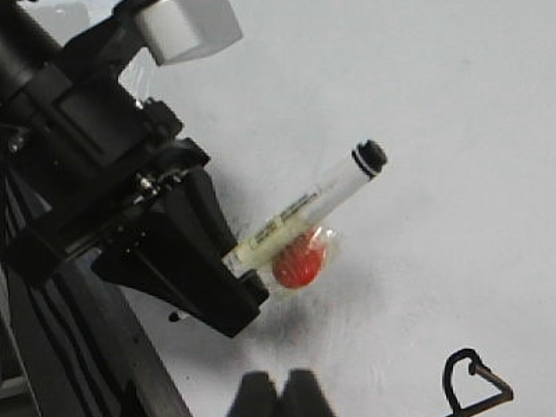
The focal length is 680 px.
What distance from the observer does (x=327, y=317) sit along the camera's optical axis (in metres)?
0.354

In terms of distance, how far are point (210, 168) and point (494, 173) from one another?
19.2 centimetres

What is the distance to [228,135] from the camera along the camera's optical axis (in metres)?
0.460

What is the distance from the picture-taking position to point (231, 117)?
46.6cm

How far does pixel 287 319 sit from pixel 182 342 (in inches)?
2.76

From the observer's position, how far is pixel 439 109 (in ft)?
1.227

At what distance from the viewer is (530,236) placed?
1.029 feet

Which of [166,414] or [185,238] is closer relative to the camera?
[185,238]

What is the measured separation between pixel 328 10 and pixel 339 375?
0.812 feet

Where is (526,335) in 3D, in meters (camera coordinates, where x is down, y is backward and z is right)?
(0.055, -0.295, 0.108)

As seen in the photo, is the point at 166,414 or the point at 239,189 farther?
the point at 239,189

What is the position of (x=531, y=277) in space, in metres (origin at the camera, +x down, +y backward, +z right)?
(0.031, -0.305, 0.114)

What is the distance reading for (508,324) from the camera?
302 millimetres

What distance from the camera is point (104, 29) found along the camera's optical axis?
11.61 inches

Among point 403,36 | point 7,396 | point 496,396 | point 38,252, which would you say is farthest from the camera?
point 7,396

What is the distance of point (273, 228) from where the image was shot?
30.6cm

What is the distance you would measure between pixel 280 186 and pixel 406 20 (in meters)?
0.126

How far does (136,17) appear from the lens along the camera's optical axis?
281 millimetres

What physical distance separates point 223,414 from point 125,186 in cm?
14.1

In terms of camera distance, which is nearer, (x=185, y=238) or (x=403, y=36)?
(x=185, y=238)

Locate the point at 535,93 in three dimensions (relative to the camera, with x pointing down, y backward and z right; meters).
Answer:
(-0.057, -0.344, 0.129)

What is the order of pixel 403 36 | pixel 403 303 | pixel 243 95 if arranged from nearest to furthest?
pixel 403 303, pixel 403 36, pixel 243 95

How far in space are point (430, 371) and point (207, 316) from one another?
106mm
